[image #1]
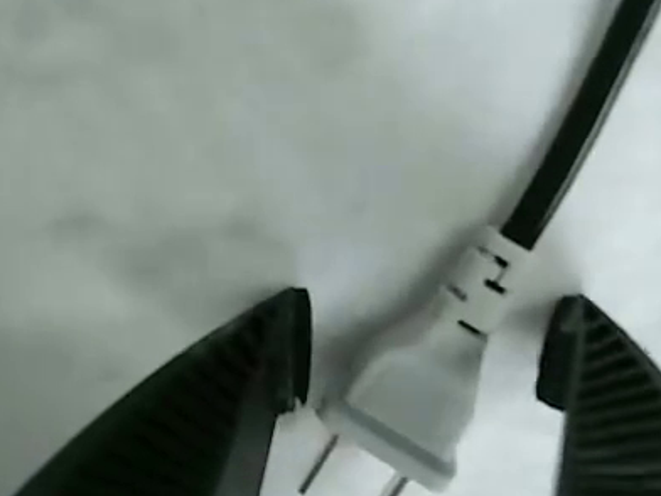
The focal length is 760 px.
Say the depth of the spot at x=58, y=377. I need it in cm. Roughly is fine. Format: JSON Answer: {"answer_cm": 13}
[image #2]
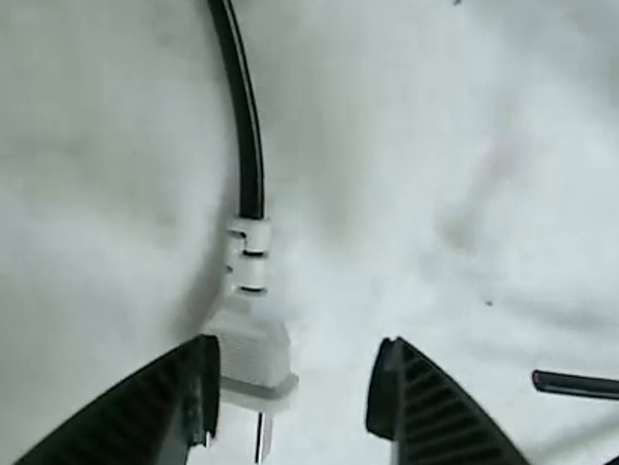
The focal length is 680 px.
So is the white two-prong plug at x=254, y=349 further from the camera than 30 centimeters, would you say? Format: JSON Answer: {"answer": false}
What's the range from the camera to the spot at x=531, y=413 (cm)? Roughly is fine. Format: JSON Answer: {"answer_cm": 16}
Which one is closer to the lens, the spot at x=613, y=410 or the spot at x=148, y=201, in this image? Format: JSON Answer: {"answer": "spot at x=148, y=201"}
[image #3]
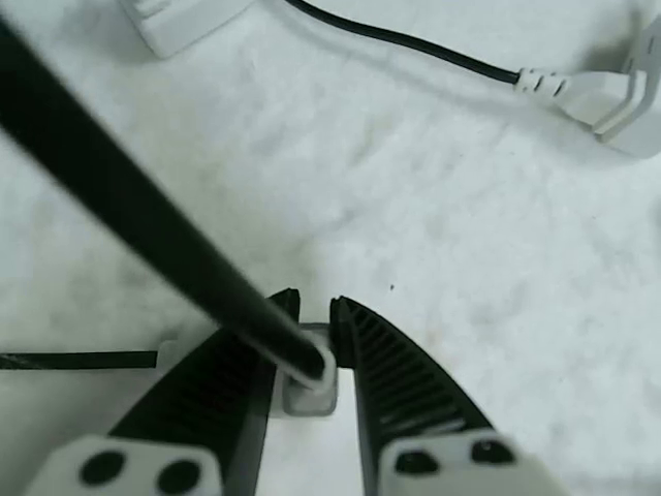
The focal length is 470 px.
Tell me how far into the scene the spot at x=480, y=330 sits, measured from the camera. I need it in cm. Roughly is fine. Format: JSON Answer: {"answer_cm": 16}
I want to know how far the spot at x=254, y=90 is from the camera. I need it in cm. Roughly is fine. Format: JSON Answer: {"answer_cm": 18}
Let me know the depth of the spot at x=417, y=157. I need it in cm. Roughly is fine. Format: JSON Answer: {"answer_cm": 18}
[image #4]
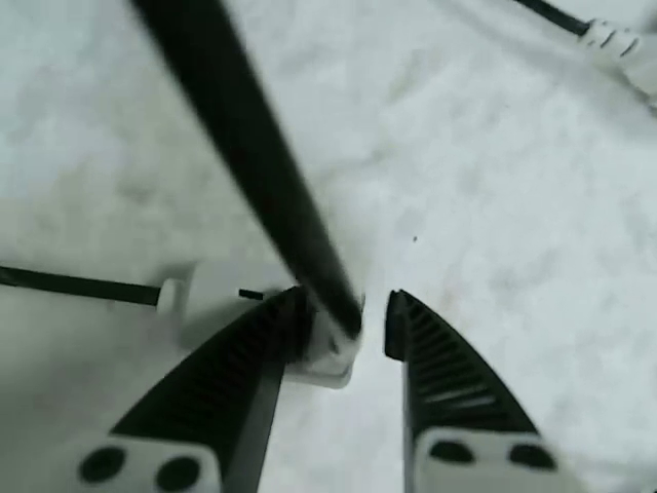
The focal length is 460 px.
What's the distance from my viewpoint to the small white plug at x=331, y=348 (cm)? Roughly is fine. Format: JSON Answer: {"answer_cm": 12}
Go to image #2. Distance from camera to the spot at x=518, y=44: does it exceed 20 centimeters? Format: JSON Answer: {"answer": false}
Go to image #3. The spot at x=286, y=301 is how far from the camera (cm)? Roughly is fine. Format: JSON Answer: {"answer_cm": 13}
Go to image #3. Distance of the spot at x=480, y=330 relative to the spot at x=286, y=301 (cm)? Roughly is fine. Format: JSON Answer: {"answer_cm": 7}
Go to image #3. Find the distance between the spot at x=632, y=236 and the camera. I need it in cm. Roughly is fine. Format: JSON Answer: {"answer_cm": 17}
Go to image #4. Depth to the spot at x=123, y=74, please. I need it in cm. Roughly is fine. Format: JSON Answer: {"answer_cm": 15}
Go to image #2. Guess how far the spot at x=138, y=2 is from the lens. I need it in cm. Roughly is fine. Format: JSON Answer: {"answer_cm": 12}
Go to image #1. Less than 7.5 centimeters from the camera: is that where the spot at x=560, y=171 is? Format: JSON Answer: {"answer": false}
